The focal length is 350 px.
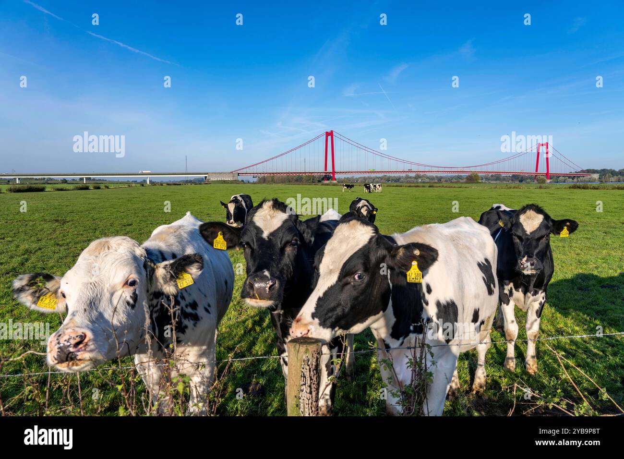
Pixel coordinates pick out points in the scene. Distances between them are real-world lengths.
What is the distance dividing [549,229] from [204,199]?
33265mm

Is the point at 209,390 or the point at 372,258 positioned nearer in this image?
the point at 372,258

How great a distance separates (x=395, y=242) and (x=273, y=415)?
226cm

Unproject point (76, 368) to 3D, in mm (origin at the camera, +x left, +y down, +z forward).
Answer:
(1459, 862, 2174)

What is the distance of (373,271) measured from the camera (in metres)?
2.66

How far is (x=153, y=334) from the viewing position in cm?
273

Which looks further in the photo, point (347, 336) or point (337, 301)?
point (347, 336)

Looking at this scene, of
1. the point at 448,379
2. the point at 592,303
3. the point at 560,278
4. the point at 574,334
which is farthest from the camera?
the point at 560,278

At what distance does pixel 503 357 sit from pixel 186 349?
172 inches

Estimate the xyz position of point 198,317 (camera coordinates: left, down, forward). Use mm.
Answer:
(1062, 824, 3289)

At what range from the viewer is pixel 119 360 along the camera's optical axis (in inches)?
86.9

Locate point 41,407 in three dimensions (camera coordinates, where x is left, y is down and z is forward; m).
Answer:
(1.70, 1.11, 2.20)

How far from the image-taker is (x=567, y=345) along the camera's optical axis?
5.17m

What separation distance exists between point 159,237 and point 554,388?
490 cm

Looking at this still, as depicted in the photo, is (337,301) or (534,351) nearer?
(337,301)

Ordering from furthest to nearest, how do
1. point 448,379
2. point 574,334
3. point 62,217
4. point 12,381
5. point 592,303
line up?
point 62,217 > point 592,303 > point 574,334 > point 12,381 > point 448,379

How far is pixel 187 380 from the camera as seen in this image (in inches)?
84.7

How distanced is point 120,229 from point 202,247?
552 inches

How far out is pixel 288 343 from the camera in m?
2.07

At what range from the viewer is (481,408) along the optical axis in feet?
12.9

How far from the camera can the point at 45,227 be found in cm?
1628

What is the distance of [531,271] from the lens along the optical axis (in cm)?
474

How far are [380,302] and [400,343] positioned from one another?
44 cm
